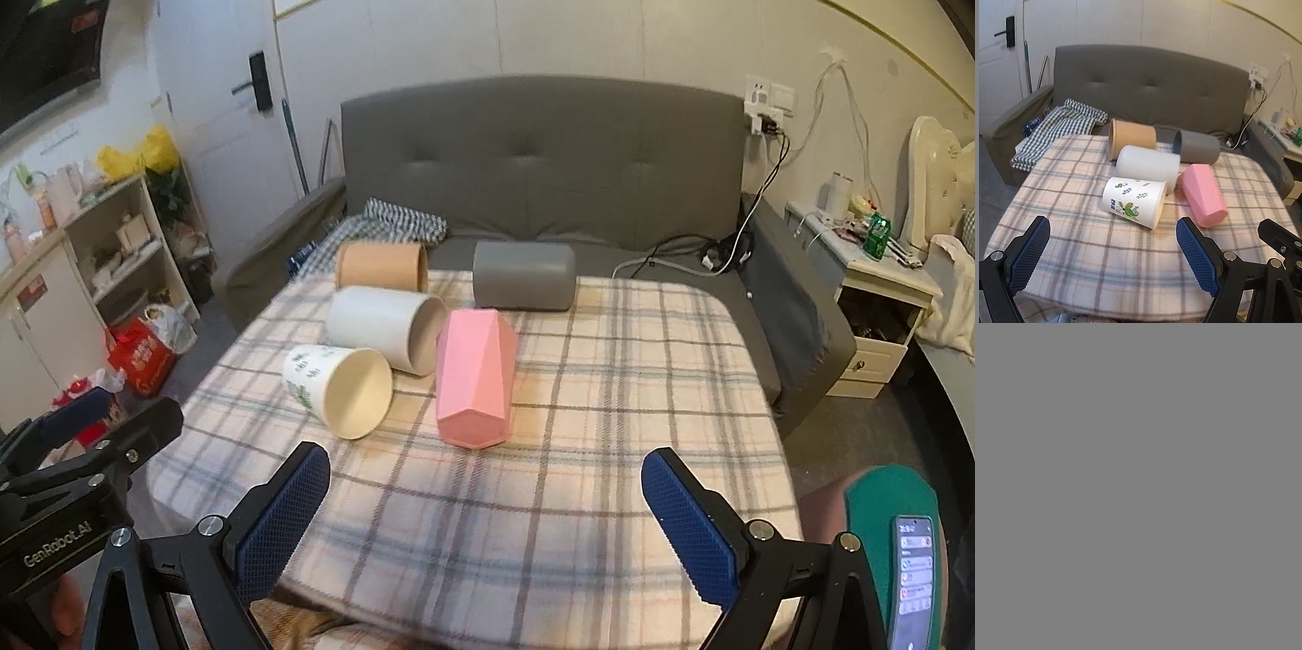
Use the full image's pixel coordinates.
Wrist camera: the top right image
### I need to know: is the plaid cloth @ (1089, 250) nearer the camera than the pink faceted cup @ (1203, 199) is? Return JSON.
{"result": true}

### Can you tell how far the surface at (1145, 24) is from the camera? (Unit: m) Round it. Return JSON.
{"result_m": 0.83}

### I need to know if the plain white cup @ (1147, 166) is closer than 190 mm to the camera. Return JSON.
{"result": false}

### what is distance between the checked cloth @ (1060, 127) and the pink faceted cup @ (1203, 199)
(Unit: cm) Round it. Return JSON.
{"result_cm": 74}

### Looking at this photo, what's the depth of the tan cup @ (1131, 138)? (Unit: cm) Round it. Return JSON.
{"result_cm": 34}

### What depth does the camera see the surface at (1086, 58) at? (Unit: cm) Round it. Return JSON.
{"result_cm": 88}

